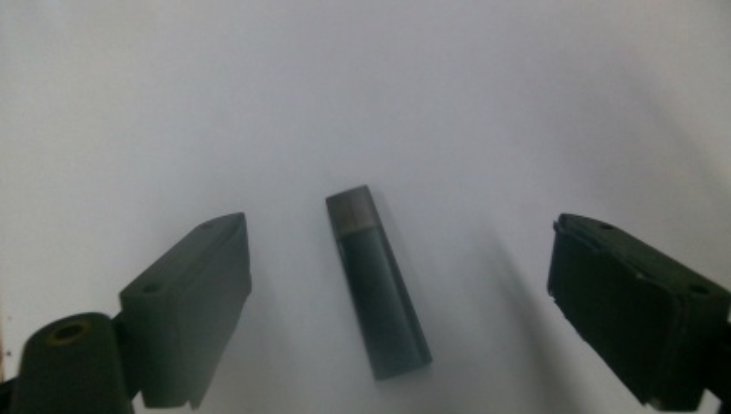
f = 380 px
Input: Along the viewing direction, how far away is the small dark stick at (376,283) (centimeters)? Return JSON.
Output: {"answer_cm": 12.2}
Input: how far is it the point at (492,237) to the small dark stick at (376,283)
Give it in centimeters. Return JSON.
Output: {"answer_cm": 4.4}
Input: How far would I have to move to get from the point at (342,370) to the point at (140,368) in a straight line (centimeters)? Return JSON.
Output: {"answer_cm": 7.3}
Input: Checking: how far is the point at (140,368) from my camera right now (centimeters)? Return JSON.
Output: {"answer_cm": 6.3}
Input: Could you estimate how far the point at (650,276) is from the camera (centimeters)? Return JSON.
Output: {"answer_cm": 6.5}
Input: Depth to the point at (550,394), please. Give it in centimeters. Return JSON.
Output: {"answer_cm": 11.4}
